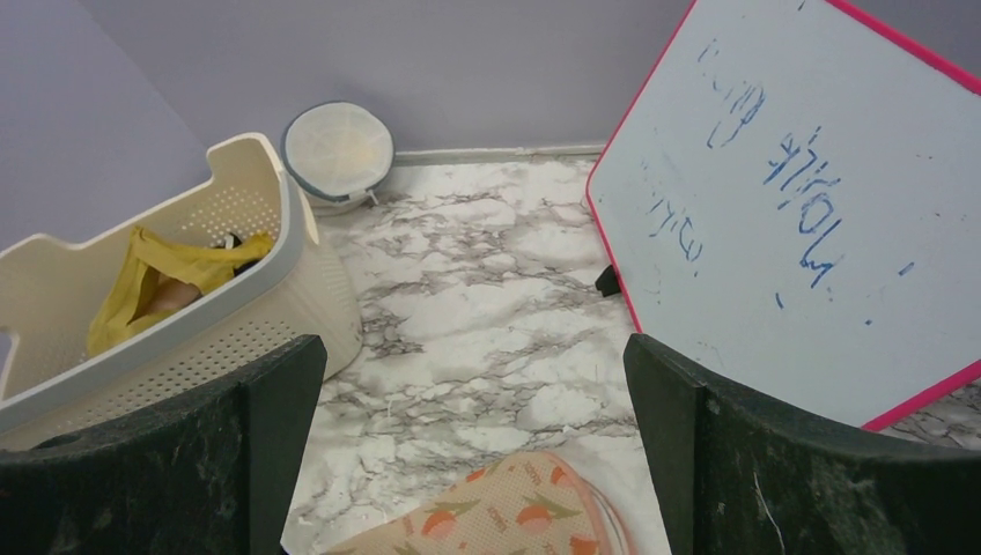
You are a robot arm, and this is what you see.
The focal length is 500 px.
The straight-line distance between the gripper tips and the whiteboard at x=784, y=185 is 31.5cm.
